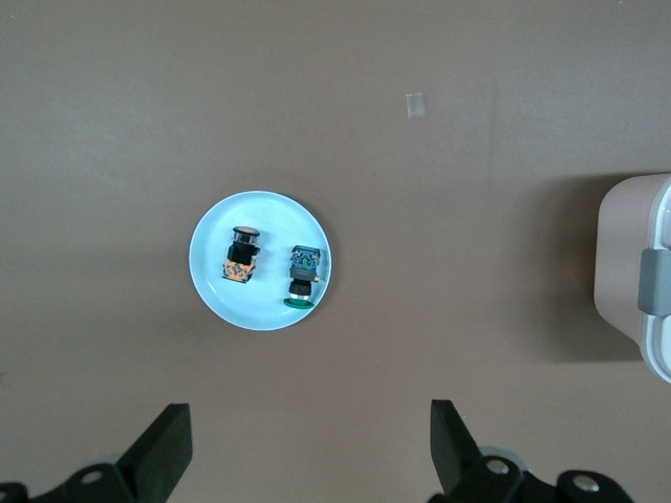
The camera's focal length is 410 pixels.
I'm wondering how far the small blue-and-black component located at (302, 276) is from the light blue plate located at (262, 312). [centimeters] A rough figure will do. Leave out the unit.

9

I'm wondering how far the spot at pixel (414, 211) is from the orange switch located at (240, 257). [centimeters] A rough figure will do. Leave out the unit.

23

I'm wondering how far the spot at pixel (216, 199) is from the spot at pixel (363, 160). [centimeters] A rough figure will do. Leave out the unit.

20

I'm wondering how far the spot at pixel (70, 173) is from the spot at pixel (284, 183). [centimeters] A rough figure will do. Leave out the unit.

28

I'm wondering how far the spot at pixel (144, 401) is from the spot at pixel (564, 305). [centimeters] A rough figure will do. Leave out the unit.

61

